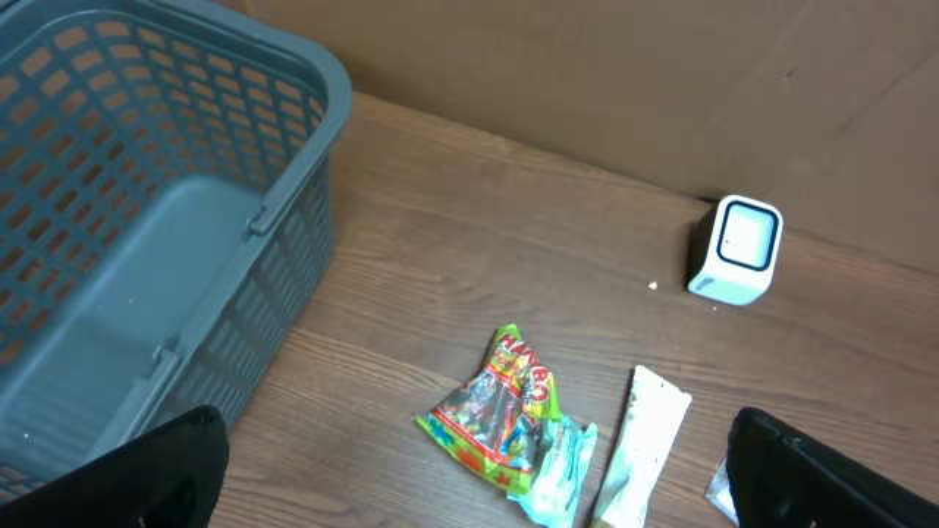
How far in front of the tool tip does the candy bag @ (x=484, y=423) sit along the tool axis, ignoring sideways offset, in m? 0.319 metres
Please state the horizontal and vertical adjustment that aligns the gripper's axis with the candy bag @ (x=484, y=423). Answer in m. right 0.013 metres, down 0.310 metres
